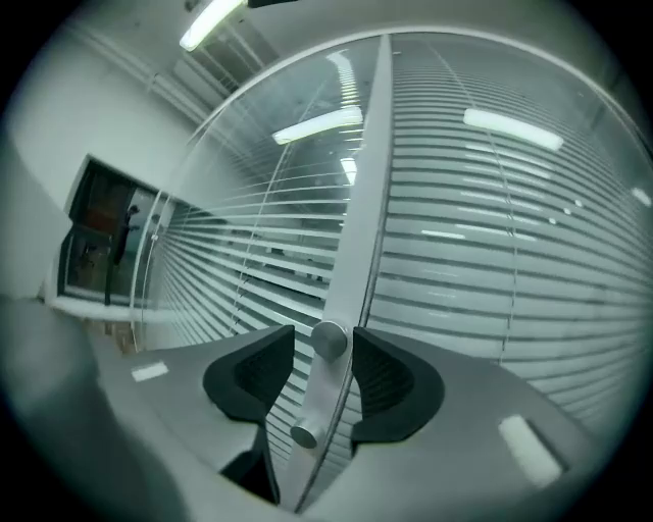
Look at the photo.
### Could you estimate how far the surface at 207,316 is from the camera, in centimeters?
27.9 centimeters

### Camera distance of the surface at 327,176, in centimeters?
23.3 centimeters

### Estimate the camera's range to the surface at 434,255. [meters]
0.141 meters

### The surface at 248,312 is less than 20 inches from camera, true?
yep

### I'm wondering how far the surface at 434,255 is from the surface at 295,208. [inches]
8.2 inches

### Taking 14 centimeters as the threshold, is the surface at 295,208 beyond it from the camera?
yep

